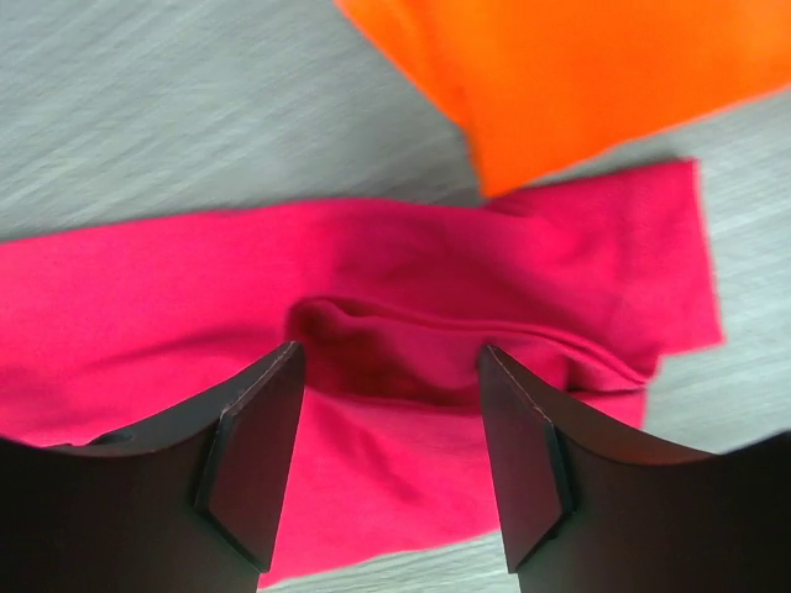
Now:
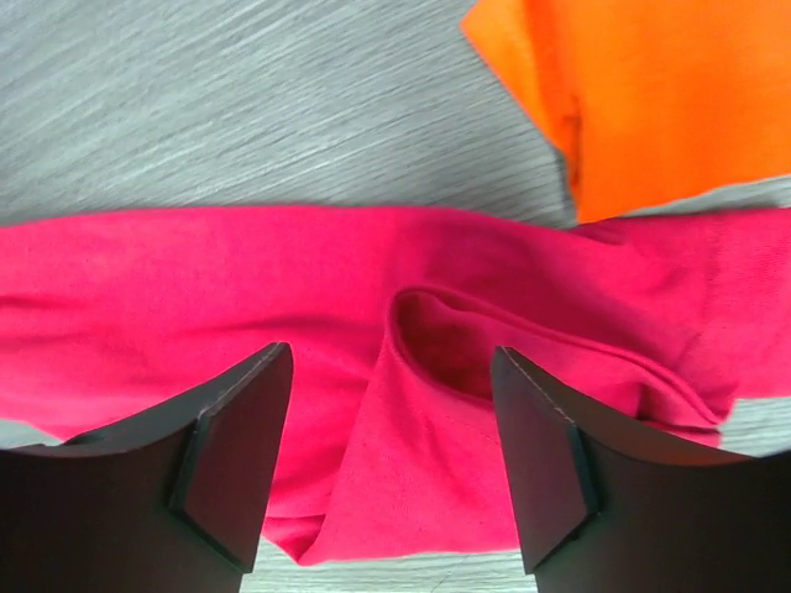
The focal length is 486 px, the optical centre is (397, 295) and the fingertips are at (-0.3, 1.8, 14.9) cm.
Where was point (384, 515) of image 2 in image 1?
[330, 525]
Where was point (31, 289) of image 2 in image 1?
out of view
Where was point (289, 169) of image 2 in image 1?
[184, 176]
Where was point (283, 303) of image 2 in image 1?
[194, 320]
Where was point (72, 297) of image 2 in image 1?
out of view
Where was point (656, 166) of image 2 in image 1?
[550, 130]
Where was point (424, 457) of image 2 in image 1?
[363, 463]
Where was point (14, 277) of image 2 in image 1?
out of view
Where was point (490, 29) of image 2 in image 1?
[368, 3]
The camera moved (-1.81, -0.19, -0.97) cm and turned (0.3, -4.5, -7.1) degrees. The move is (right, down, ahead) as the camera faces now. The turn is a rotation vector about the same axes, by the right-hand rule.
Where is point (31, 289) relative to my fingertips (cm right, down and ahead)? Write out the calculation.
Same point in image 1: out of view, so can't triangulate
Depth ~ 25.7 cm
Right of the camera ~ -19.6 cm
Down from the camera ~ -0.3 cm
From the fingertips = (right, down, depth) - fingertips = (-19.6, -0.3, 25.7) - (-0.3, 1.8, 14.9) = (-19.3, -2.1, 10.8) cm
If I closed now, would that point be between the fingertips? no
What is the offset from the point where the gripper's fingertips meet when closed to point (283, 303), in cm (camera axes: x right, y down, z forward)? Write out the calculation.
Same point in image 1: (194, 320)
Lens distortion: small
Corrected for the turn = (194, 320) rotated by (-0.3, 4.5, 7.1) degrees = (236, 300)
Parallax in x = 236 - 283 = -47 px
Pixels from centre = 236 - 397 = -161 px
Depth = (focal length * move right - pixels from centre * move ahead) / parallax = (486 * (-1.81) - (-161) * (-0.97)) / (-47) = (-879.66 - 156.17) / (-47) = -1035.83 / (-47) = 22.0 cm
Right of the camera = (x - centre x) * depth / focal length = (283 - 397) * 22.0 / 486 = -5.2 cm
Down from the camera = (y - centre y) * depth / focal length = (303 - 295) * 22.0 / 486 = 0.4 cm
From the fingertips = (right, down, depth) - fingertips = (-5.2, 0.4, 22.0) - (-0.3, 1.8, 14.9) = (-4.9, -1.4, 7.1) cm
If I closed now, would that point be between the fingertips? no
